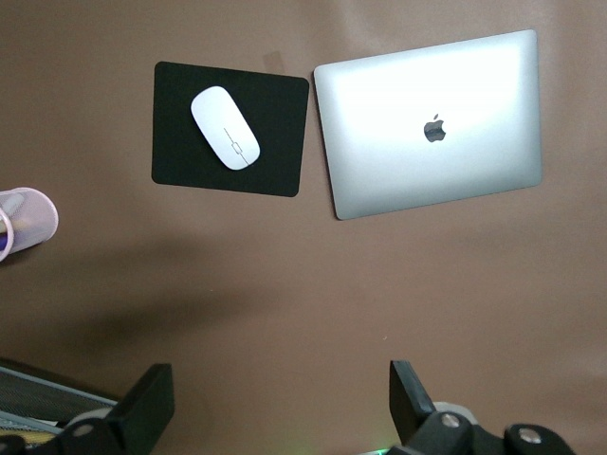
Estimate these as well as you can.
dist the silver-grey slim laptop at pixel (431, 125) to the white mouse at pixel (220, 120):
284 millimetres
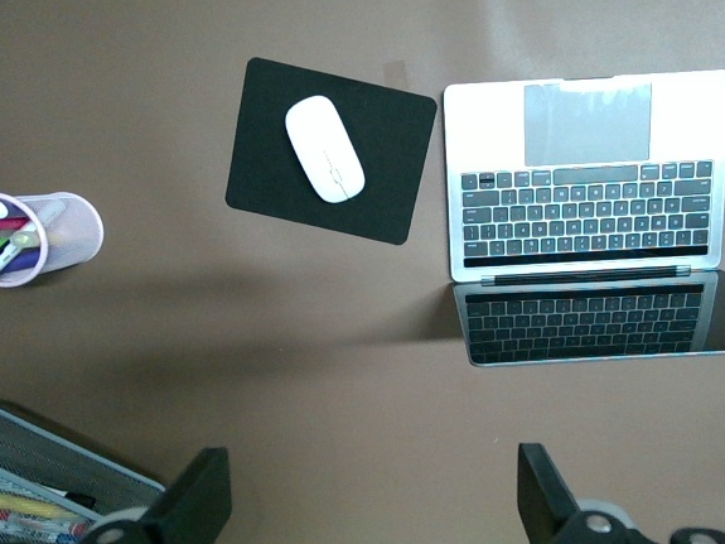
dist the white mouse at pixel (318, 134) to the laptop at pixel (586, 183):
290 millimetres
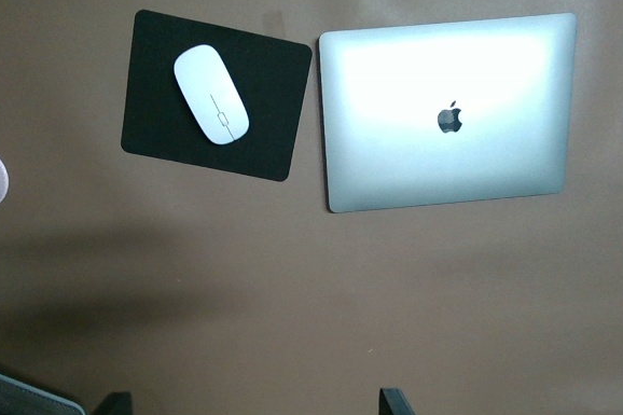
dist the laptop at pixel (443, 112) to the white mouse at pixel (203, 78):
286 millimetres
